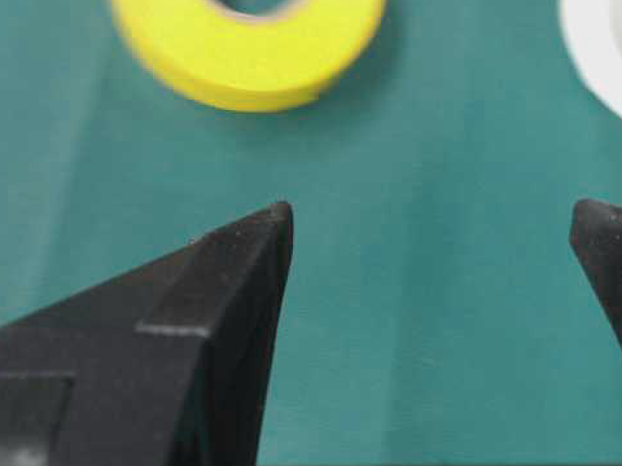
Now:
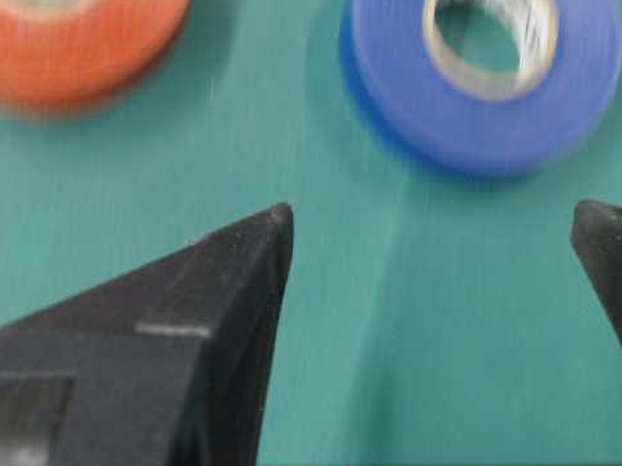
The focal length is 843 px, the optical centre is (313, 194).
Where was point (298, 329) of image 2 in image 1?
out of view
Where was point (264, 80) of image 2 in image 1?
out of view
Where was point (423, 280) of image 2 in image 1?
out of view
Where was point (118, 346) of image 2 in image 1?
on the gripper
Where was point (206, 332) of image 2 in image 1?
on the gripper
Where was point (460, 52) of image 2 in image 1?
out of view
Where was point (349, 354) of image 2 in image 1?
out of view
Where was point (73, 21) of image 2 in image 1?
out of view
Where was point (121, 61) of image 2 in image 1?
out of view
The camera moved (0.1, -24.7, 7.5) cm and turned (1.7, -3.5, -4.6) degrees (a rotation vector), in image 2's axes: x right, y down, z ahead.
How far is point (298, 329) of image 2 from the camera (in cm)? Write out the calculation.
Same point in image 1: out of view, so can't triangulate
Depth by eye ≈ 21.5 cm
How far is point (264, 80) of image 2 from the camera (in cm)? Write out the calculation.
Same point in image 1: out of view, so can't triangulate
Depth by eye ≈ 22.8 cm
